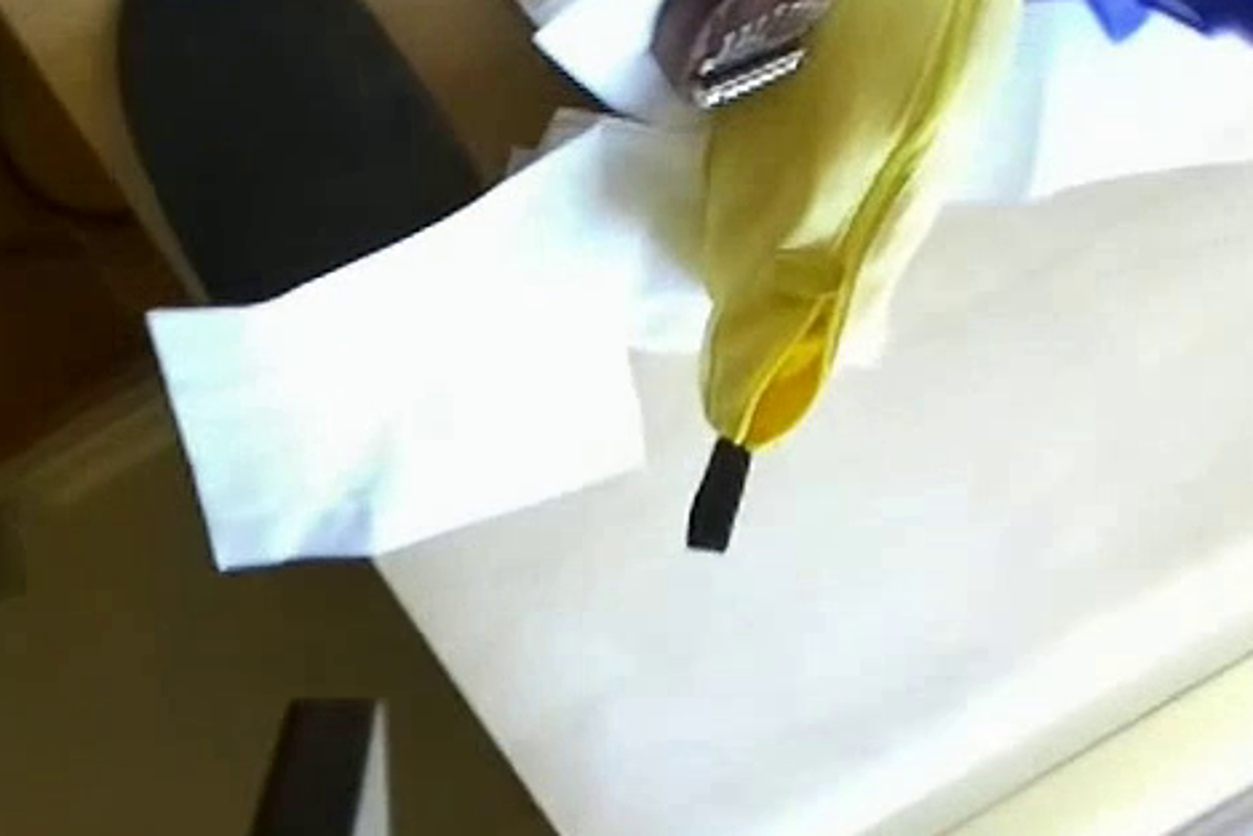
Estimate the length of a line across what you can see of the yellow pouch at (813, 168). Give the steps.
Actual size ≈ 8.0 cm
Opposite edges: (718, 112), (925, 234)
Apparent size = √((925 - 718)² + (234 - 112)²) = 240 px
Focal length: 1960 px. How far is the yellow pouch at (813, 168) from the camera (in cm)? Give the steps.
Depth = focal length · actual size / apparent size = 1960 · 8.0 / 240 = 65.3 cm
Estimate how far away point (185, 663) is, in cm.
126.1
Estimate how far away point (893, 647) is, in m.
0.853
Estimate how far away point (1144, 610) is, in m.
0.896
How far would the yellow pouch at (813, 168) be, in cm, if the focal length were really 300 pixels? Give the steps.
Depth = focal length · actual size / apparent size = 300 · 8.0 / 240 = 10.0 cm
